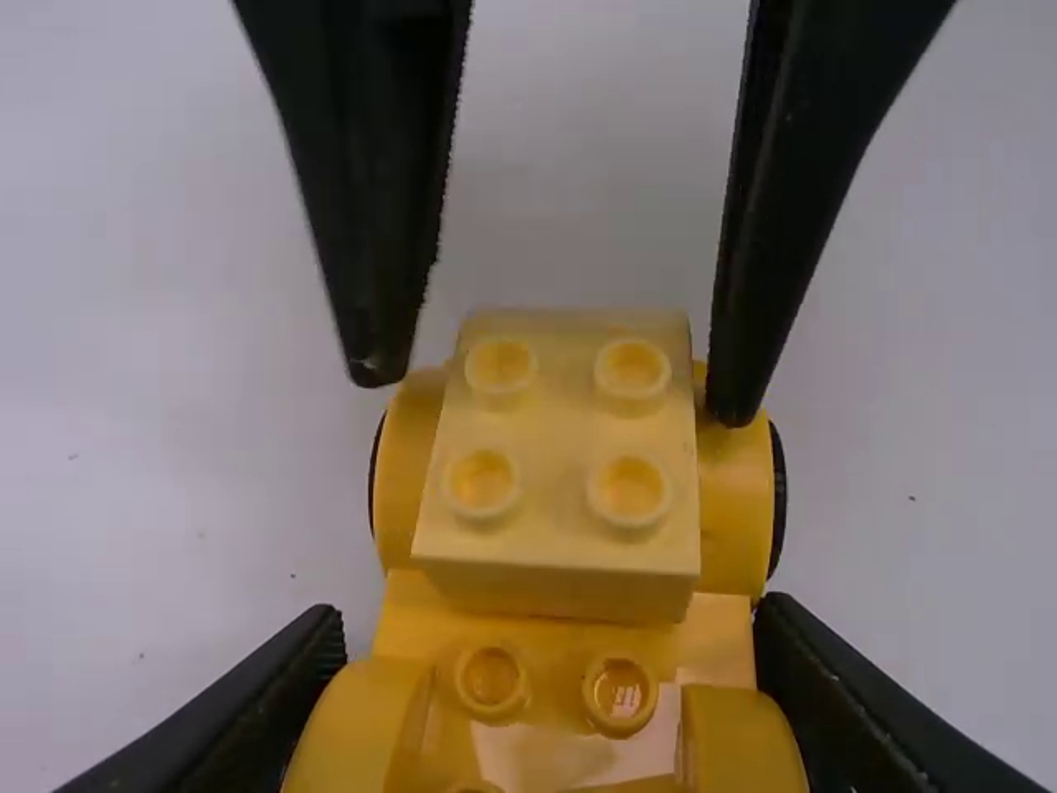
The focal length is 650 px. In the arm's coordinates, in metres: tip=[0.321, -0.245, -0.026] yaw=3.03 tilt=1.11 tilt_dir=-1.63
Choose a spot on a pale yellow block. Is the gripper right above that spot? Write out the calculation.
Pale yellow block: at (554, 420)
Going straight down, the gripper lands at: (545, 636)
Offset right in the picture ≈ 0.004 m
Offset up in the picture ≈ 0.017 m
Picture right, in the arm's axes = (cos(yaw), sin(yaw)) = (cos(3.03), sin(3.03)) = (-0.994, 0.111)
Picture up, in the arm's axes = (-sin(yaw), cos(yaw)) = (-0.111, -0.994)
Move = offset right · picture right + offset up · picture up = 0.004 · (-0.994, 0.111) + 0.017 · (-0.111, -0.994) = (-0.006, -0.016) m
New position = tip + move = (0.321, -0.245) + (-0.006, -0.016) = (0.315, -0.261) m
Length of the move = √((-0.006)² + (-0.016)²) = 0.017 m
Lined up (within 0.02 m)? 0.017 < 0.02, so yes
